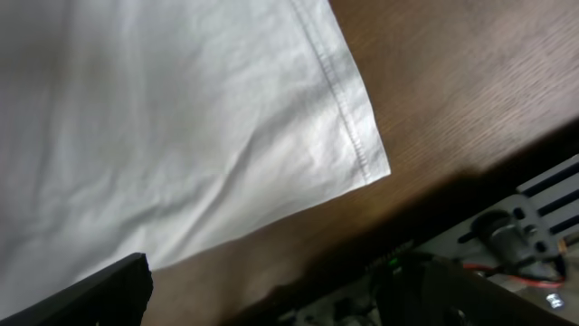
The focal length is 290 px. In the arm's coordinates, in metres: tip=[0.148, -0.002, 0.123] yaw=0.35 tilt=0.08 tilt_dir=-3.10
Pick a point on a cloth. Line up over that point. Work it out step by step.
Cloth: pixel (187, 125)
Where the gripper would land: (302, 137)
Gap right in the picture ≈ -0.087 m
Gap up in the picture ≈ 0.007 m
Picture right, in the arm's axes = (cos(yaw), sin(yaw)) = (cos(0.35), sin(0.35)) = (0.939, 0.343)
Picture up, in the arm's axes = (-sin(yaw), cos(yaw)) = (-0.343, 0.939)
Move = gap right × picture right + gap up × picture up = -0.087 × (0.939, 0.343) + 0.007 × (-0.343, 0.939) = (-0.084, -0.023) m
Goal = tip + move = (0.148, -0.002) + (-0.084, -0.023) = (0.064, -0.025) m
Length of the move = √((-0.084)² + (-0.023)²) = 0.087 m
Lined up before the move (within 0.02 m)? 0.087 ≥ 0.02, so no
